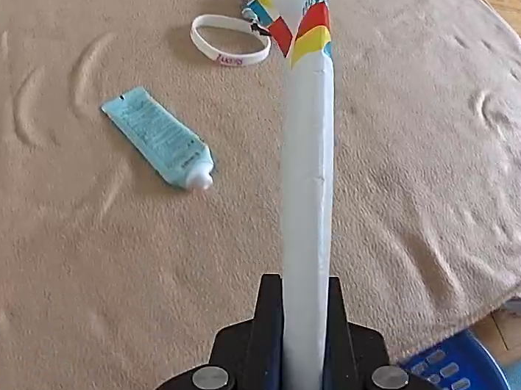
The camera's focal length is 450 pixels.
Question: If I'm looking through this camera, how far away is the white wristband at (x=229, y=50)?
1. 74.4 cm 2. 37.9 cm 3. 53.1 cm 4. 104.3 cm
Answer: 2

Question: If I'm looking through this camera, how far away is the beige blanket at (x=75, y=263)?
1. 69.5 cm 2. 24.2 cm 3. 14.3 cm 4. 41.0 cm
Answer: 2

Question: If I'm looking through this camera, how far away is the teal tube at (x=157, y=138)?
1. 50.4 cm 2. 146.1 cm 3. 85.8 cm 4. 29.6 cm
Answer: 4

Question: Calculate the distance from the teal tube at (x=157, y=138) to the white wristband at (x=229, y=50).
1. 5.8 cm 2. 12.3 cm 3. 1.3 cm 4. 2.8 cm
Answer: 2

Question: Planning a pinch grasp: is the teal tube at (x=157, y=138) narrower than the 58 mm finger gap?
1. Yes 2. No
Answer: 1

